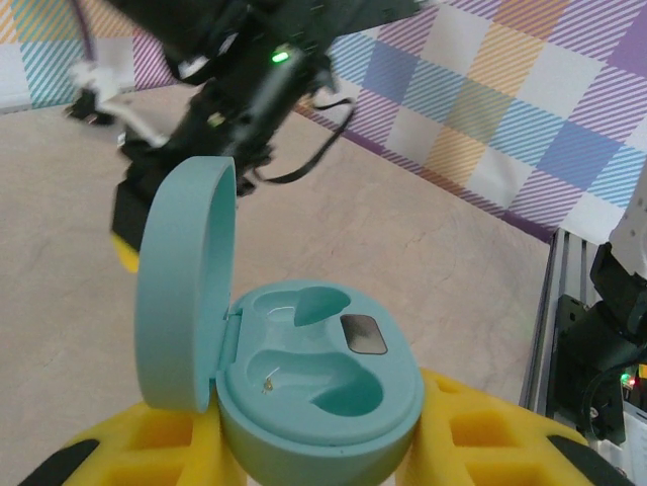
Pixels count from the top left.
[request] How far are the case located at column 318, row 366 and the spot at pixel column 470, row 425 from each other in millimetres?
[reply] 28
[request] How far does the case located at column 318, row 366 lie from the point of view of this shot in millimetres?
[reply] 75
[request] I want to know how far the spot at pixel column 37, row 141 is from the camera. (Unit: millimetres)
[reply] 495
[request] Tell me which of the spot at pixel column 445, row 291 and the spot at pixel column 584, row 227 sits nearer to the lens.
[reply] spot at pixel column 445, row 291
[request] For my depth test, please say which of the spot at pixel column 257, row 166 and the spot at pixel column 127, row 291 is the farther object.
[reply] spot at pixel column 127, row 291
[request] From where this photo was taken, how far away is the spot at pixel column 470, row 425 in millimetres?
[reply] 67
